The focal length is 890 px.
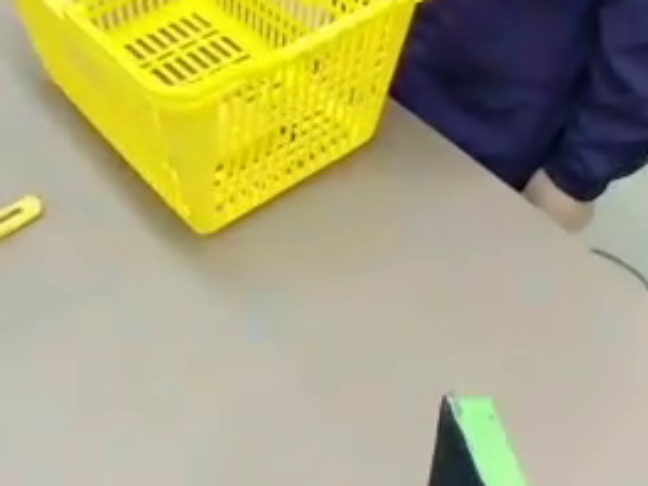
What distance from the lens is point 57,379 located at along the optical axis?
629 mm

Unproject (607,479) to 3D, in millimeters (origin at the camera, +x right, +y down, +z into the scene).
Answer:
(200, 166, 590)

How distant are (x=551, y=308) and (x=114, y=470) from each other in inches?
13.63

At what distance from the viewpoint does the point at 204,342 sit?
65.6cm

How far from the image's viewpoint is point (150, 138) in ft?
2.130

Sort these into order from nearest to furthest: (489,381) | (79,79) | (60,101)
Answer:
(489,381)
(79,79)
(60,101)

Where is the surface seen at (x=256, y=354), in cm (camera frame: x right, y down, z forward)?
(-4.8, 8.2, 65.0)

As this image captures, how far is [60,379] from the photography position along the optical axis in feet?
2.064

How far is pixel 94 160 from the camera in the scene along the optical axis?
0.769m

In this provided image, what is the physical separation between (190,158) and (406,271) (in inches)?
7.77

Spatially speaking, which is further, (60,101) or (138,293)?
(60,101)

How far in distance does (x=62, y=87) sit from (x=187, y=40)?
5.62 inches

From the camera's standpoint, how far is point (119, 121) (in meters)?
0.691

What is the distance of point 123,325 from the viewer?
66.1cm

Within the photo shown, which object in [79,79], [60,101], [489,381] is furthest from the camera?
[60,101]

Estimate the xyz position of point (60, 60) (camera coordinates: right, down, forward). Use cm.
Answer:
(-23.1, -16.0, 74.9)

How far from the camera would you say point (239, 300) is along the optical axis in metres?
0.680

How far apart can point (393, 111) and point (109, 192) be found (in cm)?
26.9

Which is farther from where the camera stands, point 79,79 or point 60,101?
point 60,101

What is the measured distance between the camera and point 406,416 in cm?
62.1

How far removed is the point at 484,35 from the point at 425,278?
233 mm

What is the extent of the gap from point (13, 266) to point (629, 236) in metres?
1.564

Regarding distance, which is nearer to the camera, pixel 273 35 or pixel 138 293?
pixel 138 293
